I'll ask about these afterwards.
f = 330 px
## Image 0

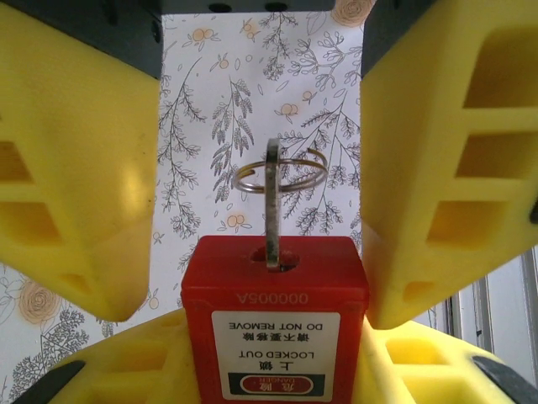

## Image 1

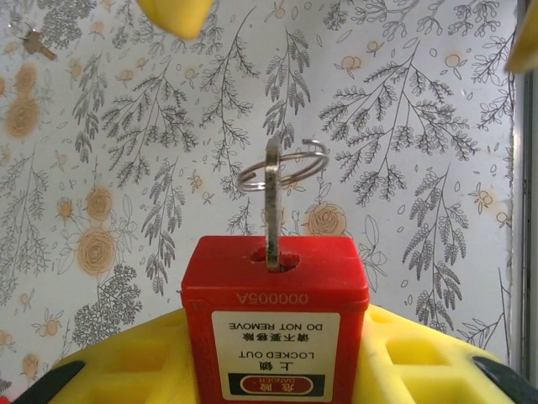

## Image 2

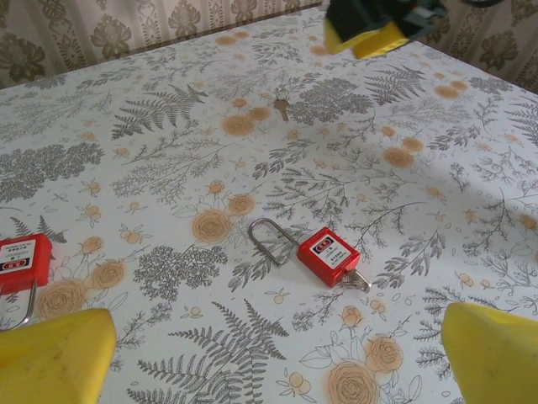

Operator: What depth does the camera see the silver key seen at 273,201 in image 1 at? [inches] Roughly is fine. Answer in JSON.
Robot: {"answer_in": 3}
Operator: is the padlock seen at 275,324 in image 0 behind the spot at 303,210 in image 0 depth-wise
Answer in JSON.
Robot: {"answer": false}
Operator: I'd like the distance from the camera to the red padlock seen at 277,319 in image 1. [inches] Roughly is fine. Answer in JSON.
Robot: {"answer_in": 3}
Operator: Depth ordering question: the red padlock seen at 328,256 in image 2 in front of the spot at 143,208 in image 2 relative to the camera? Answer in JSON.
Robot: {"answer": true}
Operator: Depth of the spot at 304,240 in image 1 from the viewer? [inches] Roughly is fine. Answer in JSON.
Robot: {"answer_in": 3}
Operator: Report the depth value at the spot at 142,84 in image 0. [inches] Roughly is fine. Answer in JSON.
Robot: {"answer_in": 3}
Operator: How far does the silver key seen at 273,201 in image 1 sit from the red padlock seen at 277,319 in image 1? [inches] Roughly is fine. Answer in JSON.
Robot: {"answer_in": 1}
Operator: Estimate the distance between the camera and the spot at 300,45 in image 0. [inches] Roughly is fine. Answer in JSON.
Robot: {"answer_in": 11}
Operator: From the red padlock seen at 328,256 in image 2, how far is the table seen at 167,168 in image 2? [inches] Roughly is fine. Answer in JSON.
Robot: {"answer_in": 9}
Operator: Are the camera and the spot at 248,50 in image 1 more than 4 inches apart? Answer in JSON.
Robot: {"answer": true}
